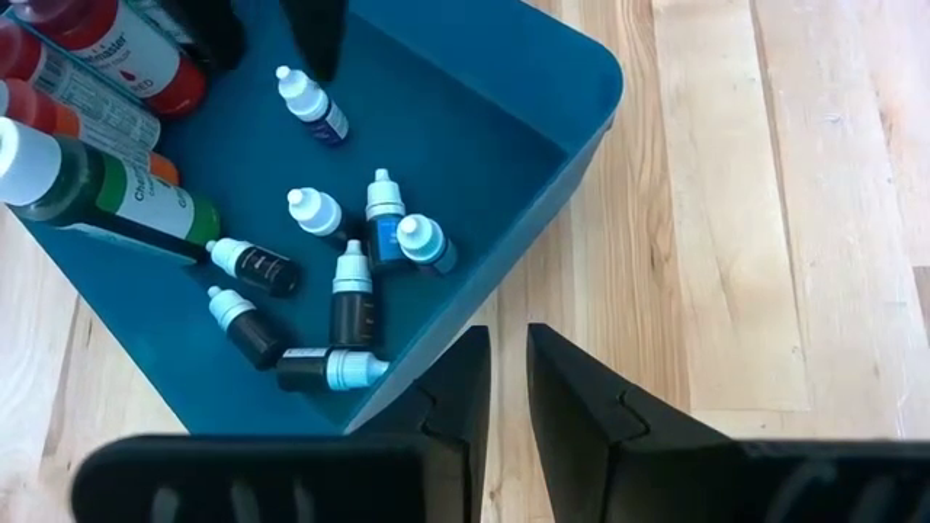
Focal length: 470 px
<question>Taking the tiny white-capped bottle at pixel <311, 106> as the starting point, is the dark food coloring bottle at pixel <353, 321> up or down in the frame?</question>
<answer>down</answer>
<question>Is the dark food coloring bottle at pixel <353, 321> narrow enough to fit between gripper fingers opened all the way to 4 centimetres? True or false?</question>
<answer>true</answer>
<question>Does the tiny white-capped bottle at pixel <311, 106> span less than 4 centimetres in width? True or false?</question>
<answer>true</answer>
